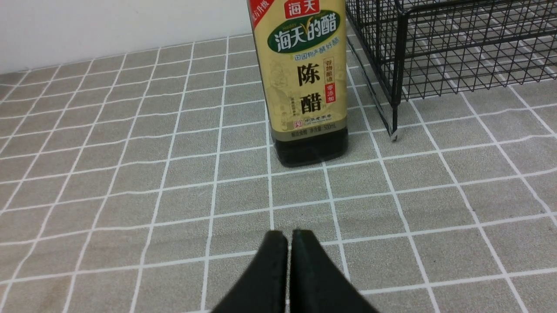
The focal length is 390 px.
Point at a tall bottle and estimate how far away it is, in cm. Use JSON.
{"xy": [305, 86], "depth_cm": 28.7}
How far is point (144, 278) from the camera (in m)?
0.285
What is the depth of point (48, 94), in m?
0.513
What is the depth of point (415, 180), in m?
0.320
